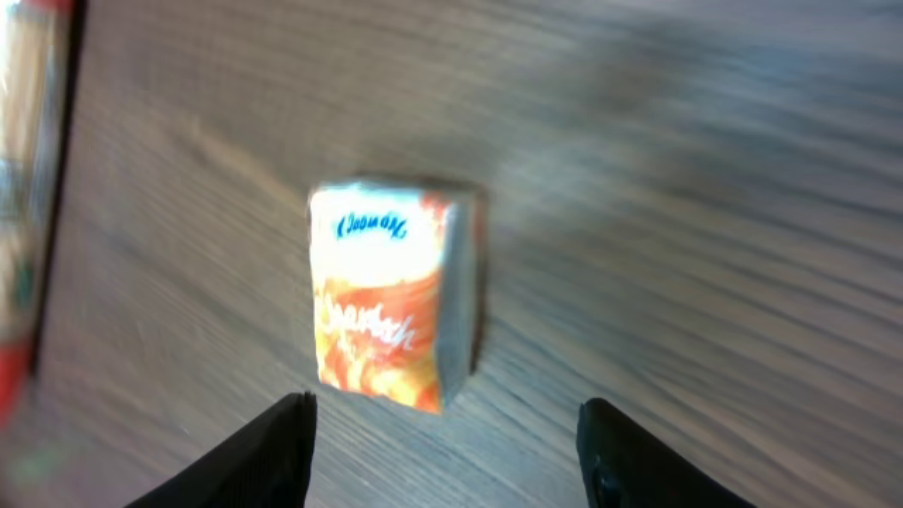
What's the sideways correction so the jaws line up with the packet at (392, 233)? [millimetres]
About 16 millimetres left, I think.
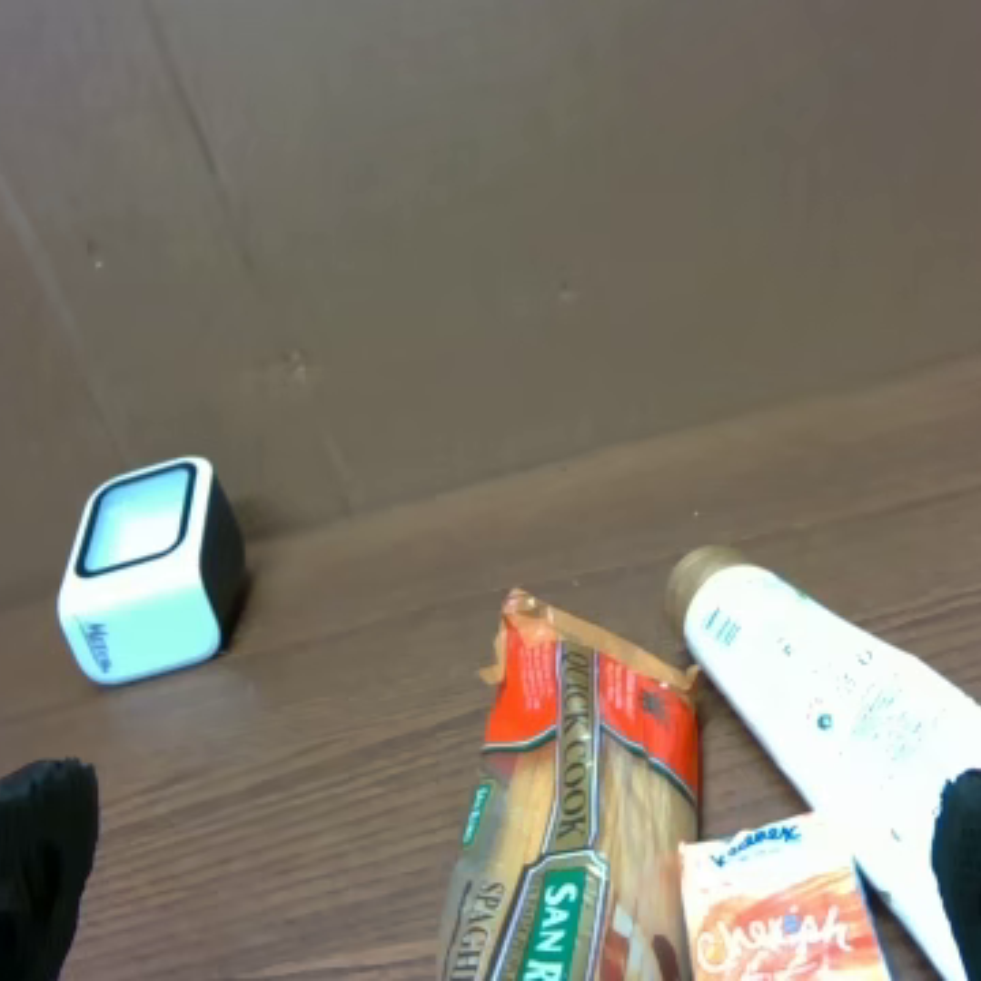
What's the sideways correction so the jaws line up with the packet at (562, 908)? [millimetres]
About 12 millimetres right, I think.
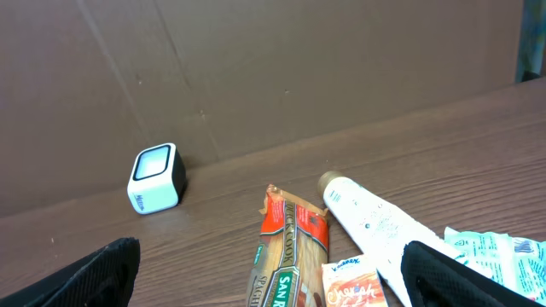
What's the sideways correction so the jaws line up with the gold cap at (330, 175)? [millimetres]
About 83 millimetres right, I think.
